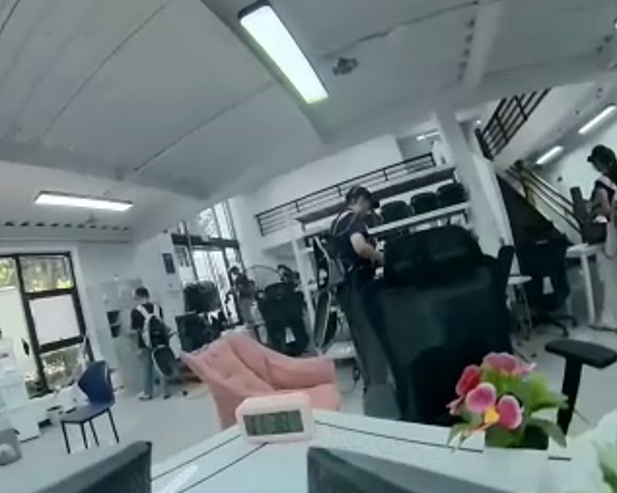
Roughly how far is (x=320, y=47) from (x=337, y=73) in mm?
311

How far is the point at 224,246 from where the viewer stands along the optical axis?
4349 millimetres

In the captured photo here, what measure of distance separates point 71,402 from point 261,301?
3.13 meters

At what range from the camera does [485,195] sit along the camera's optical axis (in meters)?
3.20

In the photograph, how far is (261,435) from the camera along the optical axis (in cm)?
44.7

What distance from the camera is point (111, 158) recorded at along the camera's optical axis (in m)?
2.66

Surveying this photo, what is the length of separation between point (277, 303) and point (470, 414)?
2.84 meters

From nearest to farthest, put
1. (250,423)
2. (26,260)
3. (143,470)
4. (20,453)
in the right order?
(143,470) < (250,423) < (20,453) < (26,260)

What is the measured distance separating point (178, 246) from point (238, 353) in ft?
10.21

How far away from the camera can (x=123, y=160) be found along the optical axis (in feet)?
9.14

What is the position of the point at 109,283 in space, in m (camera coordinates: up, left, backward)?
(-0.475, 2.990, -3.794)

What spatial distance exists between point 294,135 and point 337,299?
7.206 feet

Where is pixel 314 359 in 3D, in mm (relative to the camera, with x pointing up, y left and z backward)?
(-650, -52, -1651)

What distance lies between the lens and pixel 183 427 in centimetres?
220.5

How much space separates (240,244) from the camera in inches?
173.87

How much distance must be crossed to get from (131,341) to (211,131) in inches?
121.62

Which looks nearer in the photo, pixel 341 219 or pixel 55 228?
pixel 341 219

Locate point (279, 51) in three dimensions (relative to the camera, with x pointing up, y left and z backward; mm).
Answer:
(1265, 130, -1818)

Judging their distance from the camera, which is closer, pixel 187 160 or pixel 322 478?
pixel 322 478

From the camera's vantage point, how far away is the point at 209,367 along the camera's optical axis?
4.423 feet

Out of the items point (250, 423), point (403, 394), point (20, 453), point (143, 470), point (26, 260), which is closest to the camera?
point (143, 470)

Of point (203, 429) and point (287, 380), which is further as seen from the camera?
point (203, 429)

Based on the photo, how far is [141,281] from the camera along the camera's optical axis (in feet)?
13.54
